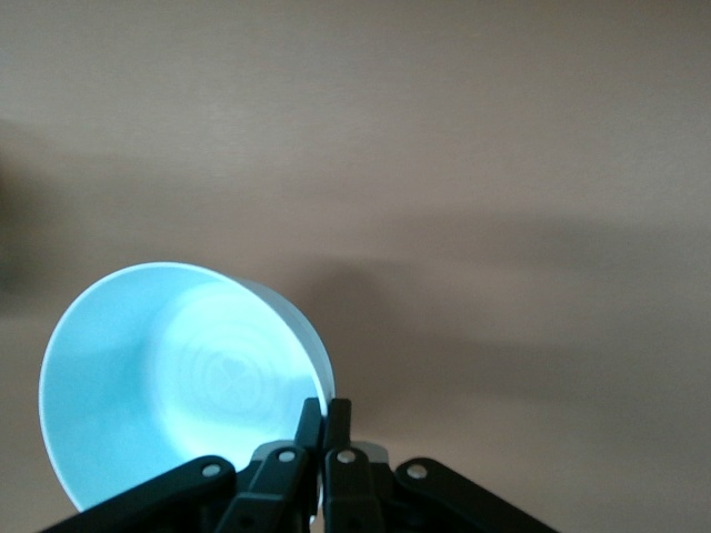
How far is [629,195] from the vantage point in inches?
9.66

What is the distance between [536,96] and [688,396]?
8.12 inches

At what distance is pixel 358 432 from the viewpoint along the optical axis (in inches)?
11.35

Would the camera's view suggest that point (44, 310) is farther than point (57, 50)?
Yes

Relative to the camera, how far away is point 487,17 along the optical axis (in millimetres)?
236

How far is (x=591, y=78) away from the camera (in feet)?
0.78

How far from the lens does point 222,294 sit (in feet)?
0.61

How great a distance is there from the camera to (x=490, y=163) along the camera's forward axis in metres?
0.25

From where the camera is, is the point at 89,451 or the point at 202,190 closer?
the point at 89,451

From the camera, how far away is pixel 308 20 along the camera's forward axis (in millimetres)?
247

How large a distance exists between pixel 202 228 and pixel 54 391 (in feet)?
0.45

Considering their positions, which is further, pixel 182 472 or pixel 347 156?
pixel 347 156

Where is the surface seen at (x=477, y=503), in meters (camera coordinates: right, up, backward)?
(0.027, -0.054, -0.097)

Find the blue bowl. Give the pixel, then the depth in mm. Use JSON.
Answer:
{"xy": [167, 378], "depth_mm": 193}

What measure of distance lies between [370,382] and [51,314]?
0.23 m

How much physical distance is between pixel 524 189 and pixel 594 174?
0.04m

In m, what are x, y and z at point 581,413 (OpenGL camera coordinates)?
(0.142, -0.093, -0.272)

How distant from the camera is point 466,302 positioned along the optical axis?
0.870 ft
